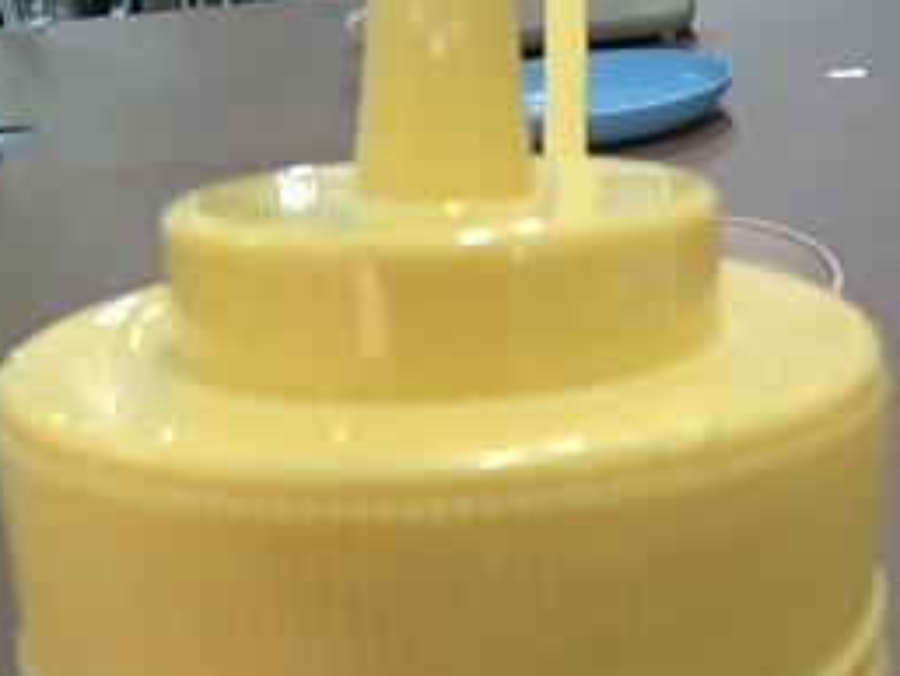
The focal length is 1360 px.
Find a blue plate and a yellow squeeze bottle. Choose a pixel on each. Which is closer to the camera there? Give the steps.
Blue plate: at (646, 96), depth ≈ 88.4 cm
Yellow squeeze bottle: at (446, 520), depth ≈ 7.6 cm
Depths: 7.6 < 88.4
Answer: yellow squeeze bottle
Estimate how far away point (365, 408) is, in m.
0.081
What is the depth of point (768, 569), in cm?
8.5
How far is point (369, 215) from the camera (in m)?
0.088
